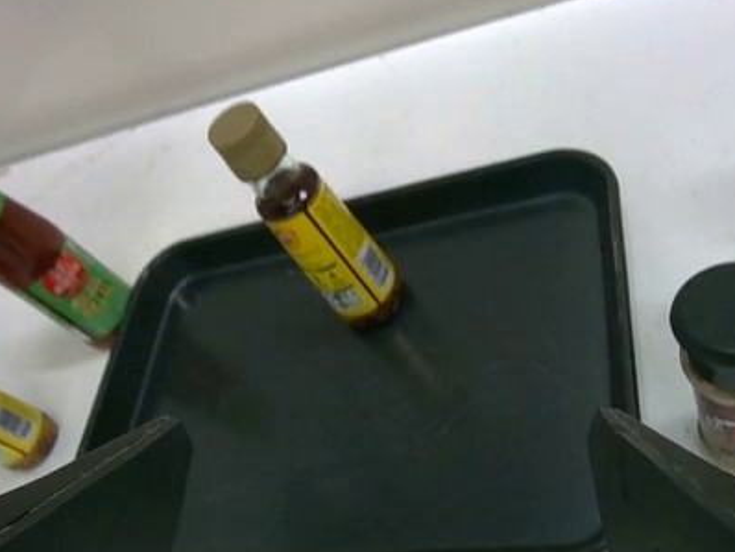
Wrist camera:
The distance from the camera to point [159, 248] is 0.590 m.
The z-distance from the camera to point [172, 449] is 0.140 m.
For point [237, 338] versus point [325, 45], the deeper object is point [325, 45].
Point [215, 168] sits 0.620 m from the camera.
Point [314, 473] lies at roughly 0.397 m from the camera.
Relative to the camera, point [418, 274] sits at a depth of 0.449 m.
